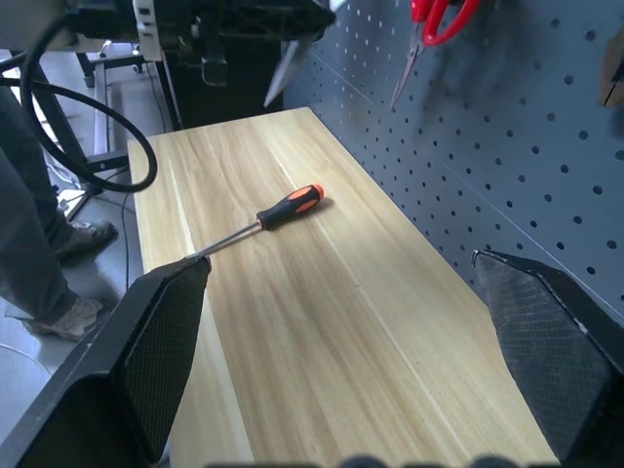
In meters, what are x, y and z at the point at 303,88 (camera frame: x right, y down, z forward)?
(-0.006, -0.238, 0.622)

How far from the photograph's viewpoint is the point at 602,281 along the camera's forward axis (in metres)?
0.232

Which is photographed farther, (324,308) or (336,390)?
(324,308)

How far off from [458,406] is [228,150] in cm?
41.9

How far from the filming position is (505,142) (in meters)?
0.267

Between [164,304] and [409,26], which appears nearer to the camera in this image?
[164,304]

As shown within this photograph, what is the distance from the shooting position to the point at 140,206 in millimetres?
457

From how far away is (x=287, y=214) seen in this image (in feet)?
1.410

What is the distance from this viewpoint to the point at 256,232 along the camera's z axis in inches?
16.62

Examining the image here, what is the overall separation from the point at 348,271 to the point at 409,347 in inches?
3.70

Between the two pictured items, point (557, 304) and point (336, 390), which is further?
point (336, 390)

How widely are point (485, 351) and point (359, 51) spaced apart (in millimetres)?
327

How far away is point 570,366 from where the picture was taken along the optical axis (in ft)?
0.218

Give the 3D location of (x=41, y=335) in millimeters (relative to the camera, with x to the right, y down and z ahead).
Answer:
(-715, 271, 1023)

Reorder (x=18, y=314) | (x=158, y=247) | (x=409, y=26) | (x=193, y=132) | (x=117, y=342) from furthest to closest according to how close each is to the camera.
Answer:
(x=18, y=314) > (x=193, y=132) > (x=158, y=247) > (x=409, y=26) > (x=117, y=342)

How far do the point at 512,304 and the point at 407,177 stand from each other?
0.328 metres

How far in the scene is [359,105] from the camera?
45.6 centimetres

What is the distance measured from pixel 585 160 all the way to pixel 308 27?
178 mm

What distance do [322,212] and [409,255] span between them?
113mm

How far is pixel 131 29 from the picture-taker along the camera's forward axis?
0.202 meters

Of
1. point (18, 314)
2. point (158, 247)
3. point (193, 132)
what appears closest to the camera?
point (158, 247)

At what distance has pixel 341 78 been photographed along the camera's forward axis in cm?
47.9

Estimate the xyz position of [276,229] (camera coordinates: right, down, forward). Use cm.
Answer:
(-3.4, -0.6, 42.4)
